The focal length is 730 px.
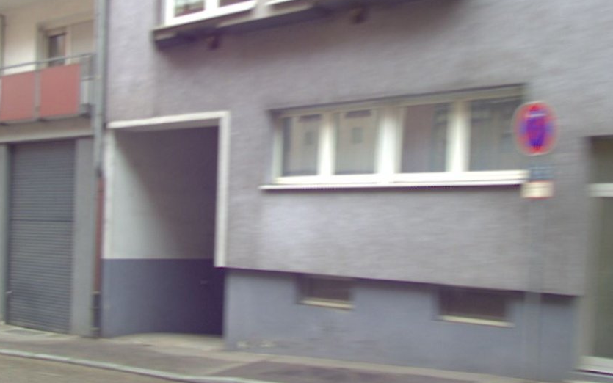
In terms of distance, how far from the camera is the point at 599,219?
8.65 metres

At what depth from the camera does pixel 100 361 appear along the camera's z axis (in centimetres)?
1075

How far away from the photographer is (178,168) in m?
14.9

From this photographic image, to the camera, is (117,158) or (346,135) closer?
(346,135)

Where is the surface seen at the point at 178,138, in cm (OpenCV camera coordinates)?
(-262, -106, 1490)

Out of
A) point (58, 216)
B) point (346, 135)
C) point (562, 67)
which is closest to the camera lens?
point (562, 67)

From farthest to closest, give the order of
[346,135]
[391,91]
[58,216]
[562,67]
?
1. [58,216]
2. [346,135]
3. [391,91]
4. [562,67]

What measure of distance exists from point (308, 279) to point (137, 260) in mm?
4355

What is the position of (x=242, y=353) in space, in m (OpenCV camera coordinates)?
(-1.01, 2.46, 11.27)

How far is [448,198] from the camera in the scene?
9.56 metres

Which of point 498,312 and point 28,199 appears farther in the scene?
point 28,199

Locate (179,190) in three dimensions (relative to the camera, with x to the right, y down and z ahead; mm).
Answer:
(-2621, -24, 14917)

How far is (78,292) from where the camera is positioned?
13.8 meters

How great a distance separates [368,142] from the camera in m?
11.0

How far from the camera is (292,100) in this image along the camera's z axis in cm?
1109

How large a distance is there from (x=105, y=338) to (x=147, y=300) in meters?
1.24

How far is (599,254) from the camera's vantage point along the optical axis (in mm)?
8650

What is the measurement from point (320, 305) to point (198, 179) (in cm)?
559

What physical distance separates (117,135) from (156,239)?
2.18 metres

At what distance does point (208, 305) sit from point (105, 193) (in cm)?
361

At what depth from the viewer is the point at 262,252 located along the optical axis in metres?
11.2

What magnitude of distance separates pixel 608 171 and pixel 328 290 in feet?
13.5

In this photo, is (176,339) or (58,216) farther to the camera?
(58,216)
